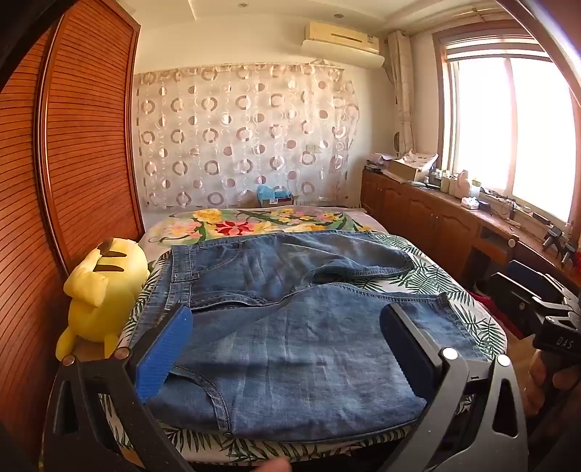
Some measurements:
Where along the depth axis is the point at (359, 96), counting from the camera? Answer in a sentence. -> I'd say 1874 mm.
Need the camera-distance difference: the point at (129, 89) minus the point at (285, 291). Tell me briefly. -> 432 mm more distance.
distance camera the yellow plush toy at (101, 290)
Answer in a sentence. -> That's 420 mm.
